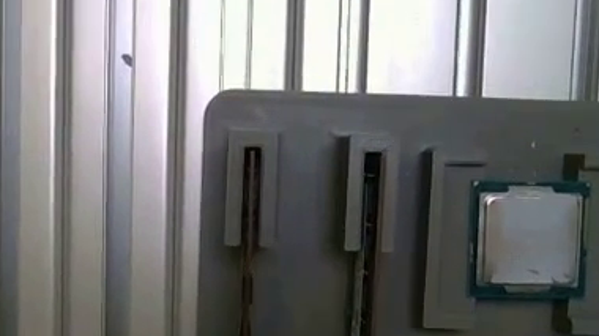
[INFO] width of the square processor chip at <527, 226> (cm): 3.5
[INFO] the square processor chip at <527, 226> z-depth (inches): 7.6
